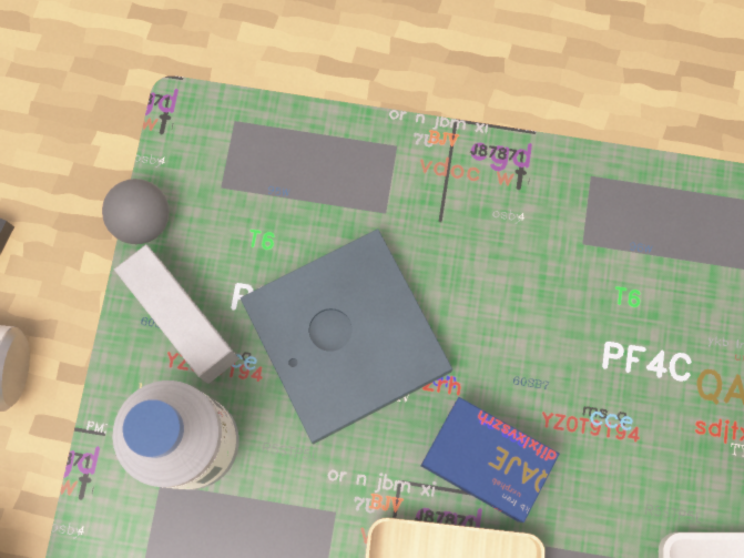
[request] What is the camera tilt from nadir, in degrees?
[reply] 12
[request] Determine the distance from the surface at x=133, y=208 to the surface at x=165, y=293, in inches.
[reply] 2.3
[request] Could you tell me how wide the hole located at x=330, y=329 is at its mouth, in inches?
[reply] 1.1
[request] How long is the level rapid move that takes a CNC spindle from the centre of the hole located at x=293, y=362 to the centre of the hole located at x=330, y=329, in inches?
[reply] 1.2
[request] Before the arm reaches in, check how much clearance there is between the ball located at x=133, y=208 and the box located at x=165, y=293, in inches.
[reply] 0.3
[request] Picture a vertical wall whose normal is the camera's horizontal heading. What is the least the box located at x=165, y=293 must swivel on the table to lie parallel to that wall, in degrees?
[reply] 51
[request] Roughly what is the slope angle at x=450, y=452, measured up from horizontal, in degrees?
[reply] 0
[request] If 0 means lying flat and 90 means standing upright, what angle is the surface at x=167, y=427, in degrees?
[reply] 0
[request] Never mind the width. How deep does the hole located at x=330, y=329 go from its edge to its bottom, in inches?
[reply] 0.2
